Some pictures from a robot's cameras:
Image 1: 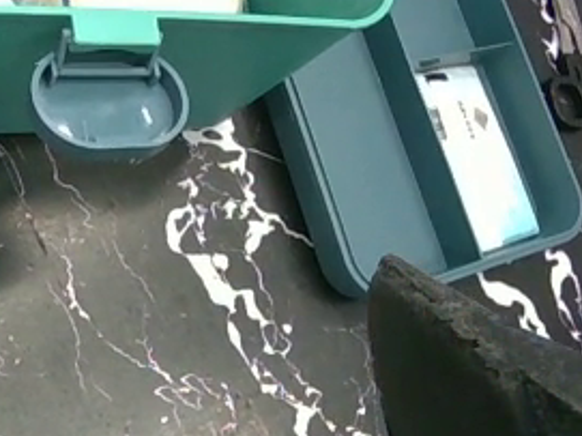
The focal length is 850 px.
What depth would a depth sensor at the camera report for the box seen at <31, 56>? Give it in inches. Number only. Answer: 10.1
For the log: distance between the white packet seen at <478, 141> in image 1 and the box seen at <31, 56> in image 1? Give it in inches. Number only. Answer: 10.8
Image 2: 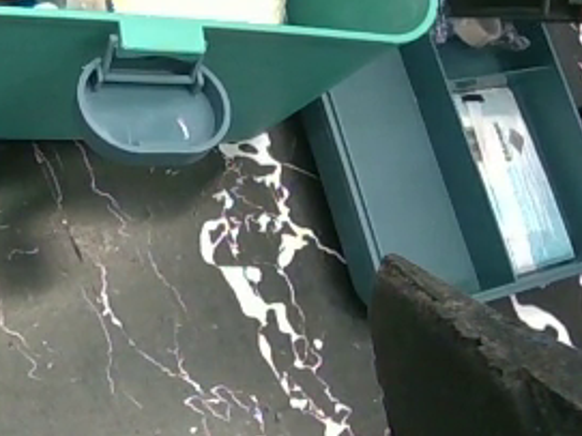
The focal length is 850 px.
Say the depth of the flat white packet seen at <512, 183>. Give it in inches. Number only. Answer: 18.1
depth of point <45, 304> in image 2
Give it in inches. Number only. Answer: 13.1
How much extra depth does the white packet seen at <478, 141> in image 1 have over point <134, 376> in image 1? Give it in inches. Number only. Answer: 4.7
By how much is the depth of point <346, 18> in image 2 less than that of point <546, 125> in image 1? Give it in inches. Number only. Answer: 4.9
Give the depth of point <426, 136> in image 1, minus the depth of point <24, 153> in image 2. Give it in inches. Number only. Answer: 3.5
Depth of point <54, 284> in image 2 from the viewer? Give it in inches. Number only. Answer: 13.2
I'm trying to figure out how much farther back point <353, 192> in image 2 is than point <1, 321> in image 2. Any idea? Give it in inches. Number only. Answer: 2.6
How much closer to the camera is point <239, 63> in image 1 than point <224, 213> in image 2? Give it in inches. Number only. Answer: 3.2
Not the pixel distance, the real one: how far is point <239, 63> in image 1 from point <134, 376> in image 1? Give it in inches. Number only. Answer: 5.4
